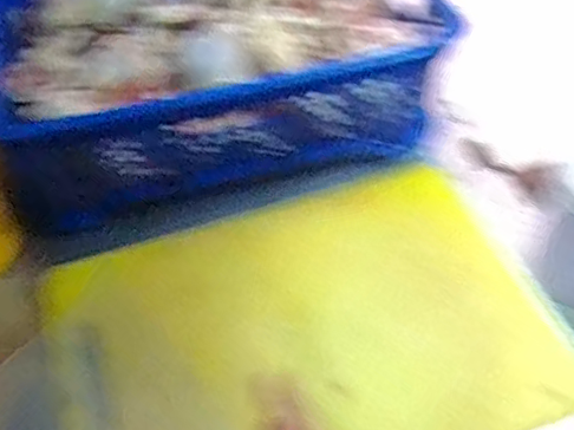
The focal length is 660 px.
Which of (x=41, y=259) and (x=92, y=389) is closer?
(x=92, y=389)

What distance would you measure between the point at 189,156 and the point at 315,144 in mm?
145

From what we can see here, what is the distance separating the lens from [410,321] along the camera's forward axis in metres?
0.676

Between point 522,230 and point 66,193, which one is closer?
point 66,193

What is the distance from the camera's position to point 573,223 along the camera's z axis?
6.310ft

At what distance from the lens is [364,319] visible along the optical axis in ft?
2.239

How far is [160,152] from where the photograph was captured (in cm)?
68.6

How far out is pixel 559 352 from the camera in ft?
2.075

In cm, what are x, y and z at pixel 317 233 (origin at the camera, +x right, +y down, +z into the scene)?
(3.2, 2.0, 73.6)

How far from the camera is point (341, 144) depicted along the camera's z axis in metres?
0.761

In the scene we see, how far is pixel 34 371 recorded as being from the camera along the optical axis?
56.8cm

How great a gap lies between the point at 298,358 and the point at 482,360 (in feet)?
0.562

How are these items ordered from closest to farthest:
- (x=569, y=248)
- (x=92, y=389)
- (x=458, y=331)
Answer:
1. (x=92, y=389)
2. (x=458, y=331)
3. (x=569, y=248)

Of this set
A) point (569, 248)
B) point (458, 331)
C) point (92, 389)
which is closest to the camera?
point (92, 389)

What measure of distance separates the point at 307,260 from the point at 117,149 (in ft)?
0.768

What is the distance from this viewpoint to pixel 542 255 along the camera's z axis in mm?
1973

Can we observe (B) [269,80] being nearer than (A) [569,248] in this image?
Yes

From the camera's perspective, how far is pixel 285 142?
0.734m

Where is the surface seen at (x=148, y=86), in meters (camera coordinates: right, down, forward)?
(-0.153, -0.141, 0.711)

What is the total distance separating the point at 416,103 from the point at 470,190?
132.4 cm

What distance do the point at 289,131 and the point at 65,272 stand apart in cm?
28.2

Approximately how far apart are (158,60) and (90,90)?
8.2cm

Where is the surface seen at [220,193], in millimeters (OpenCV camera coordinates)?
(-77, -25, 759)
